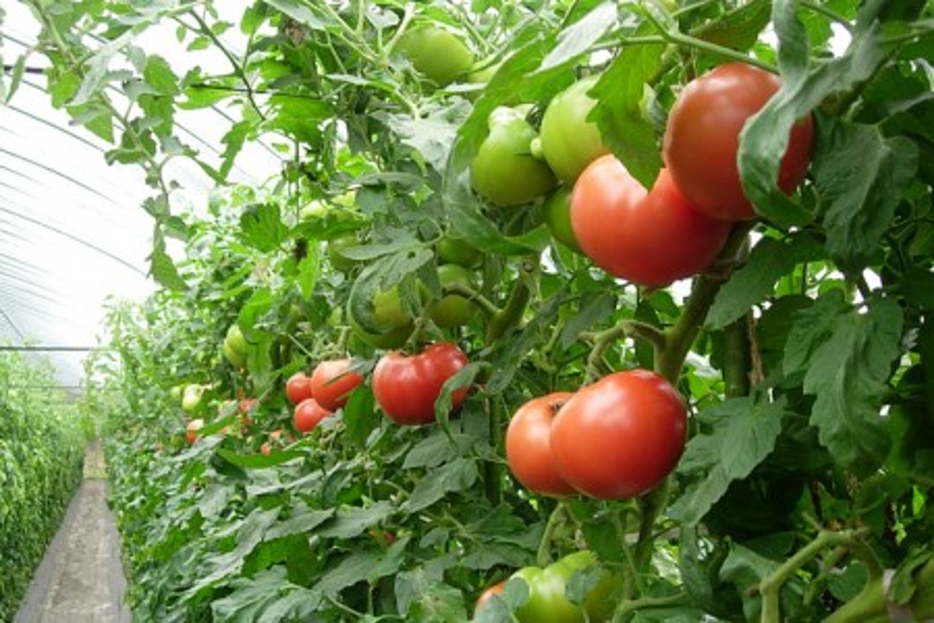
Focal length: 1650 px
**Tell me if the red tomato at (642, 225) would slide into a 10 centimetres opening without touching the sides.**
Yep.

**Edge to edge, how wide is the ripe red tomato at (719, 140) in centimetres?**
7 centimetres.

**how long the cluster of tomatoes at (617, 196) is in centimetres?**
17 centimetres.

